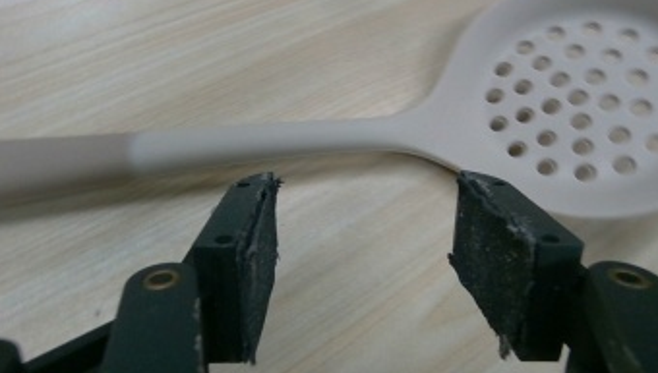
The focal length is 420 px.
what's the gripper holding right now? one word Nothing
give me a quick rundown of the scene A pale slotted-style skimmer with round holes lies on a light wood-grain surface, its handle running off to the left. Two black gripper fingers with worn, rough inner pads are open in the foreground, with nothing between their pads.
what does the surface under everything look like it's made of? It looks like light wood or a wood-grain laminate.
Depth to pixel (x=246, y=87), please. Maybe 17.2 cm.
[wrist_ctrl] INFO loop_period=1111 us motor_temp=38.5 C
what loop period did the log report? The log reported a loop period of 1111 us.
